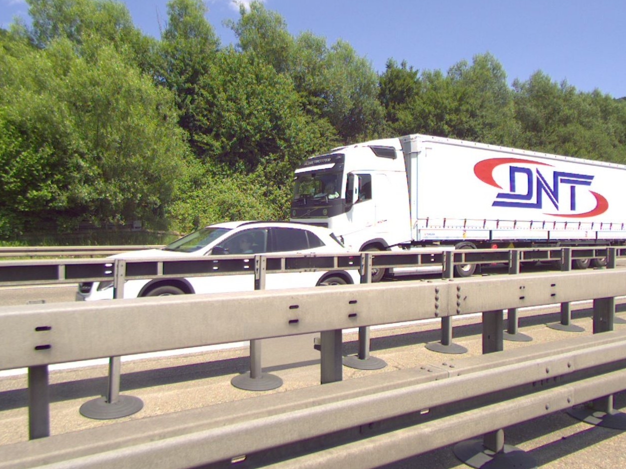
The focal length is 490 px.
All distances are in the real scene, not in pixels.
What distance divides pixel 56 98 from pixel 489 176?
638 inches

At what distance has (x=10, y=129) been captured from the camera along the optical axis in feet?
61.8

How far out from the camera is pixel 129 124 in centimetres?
1966

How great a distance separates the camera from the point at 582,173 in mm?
19927

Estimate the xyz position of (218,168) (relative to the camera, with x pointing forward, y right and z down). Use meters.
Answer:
(28.65, -5.63, -3.74)

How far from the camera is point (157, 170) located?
69.4ft

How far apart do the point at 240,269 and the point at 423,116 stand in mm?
34727

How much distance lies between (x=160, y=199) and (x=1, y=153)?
790 cm

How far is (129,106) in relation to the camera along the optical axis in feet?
64.8

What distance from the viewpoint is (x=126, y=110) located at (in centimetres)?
2164

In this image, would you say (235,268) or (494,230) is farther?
(494,230)

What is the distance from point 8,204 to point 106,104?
5.80 meters

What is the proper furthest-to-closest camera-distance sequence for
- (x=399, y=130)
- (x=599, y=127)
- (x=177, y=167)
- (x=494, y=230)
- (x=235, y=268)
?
(x=599, y=127) → (x=399, y=130) → (x=177, y=167) → (x=494, y=230) → (x=235, y=268)

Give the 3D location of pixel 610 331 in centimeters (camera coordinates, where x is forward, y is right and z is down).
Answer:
(741, 418, 131)

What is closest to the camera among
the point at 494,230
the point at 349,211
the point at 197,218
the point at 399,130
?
the point at 349,211

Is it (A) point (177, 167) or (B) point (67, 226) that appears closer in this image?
(B) point (67, 226)

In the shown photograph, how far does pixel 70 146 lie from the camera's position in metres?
19.9

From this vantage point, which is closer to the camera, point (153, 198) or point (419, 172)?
point (419, 172)

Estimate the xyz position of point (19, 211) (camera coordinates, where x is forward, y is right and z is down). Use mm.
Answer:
(19216, -12045, -899)

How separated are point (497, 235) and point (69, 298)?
526 inches

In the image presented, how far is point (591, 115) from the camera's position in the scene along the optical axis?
2006 inches

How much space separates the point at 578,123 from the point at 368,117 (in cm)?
2419

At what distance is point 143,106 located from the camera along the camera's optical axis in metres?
20.9
